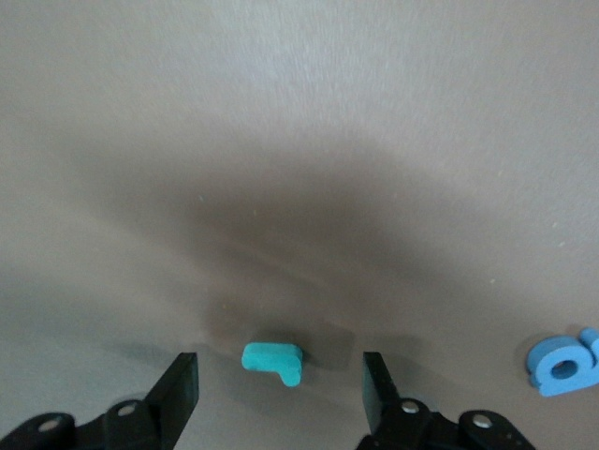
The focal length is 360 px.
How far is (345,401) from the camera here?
16.8 centimetres

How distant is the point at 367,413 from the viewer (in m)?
0.139

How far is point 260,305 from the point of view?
0.154m

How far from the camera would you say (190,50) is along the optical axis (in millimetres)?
126

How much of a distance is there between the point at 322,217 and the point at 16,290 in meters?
0.133

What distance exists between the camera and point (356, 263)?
5.83 inches

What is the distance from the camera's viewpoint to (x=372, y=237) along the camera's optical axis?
0.145 meters

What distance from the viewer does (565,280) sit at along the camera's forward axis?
0.150 m

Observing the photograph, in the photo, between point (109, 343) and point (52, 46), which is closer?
point (52, 46)

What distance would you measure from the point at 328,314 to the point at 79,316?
0.354 feet

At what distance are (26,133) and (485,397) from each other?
0.222 m

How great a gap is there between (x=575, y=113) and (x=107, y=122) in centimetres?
17.1

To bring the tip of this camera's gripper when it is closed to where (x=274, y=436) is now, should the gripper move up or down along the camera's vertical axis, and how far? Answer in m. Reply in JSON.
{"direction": "down", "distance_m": 0.038}

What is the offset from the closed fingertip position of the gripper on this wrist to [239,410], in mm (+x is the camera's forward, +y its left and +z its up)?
(6, 20, -23)

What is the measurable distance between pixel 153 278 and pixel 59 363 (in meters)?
0.064

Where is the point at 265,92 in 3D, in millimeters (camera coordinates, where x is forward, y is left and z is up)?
(130, 13, 49)

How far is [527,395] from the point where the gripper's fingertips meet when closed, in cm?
11.5

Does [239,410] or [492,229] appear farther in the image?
[239,410]

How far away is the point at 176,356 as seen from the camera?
16.2cm

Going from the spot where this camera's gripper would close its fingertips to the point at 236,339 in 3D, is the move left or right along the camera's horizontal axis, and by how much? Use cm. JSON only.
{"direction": "left", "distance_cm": 1.9}

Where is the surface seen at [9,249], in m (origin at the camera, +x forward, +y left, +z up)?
(0.147, 0.120, -0.009)

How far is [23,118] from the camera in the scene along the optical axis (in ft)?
0.434

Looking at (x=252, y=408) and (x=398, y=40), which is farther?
(x=252, y=408)

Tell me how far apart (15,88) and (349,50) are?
0.120 m

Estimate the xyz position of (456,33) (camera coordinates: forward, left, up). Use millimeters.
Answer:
(123, -53, 67)
